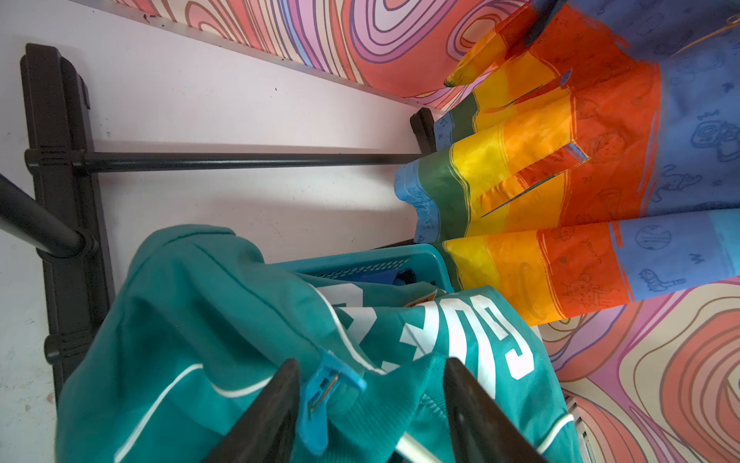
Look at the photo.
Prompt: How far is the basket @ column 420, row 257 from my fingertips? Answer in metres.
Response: Roughly 0.271 m.

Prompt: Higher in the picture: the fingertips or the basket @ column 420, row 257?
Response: The basket @ column 420, row 257.

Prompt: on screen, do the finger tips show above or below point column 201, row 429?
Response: Above.

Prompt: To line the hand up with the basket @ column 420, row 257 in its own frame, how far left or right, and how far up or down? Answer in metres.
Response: Right 0.067 m, then down 0.108 m.

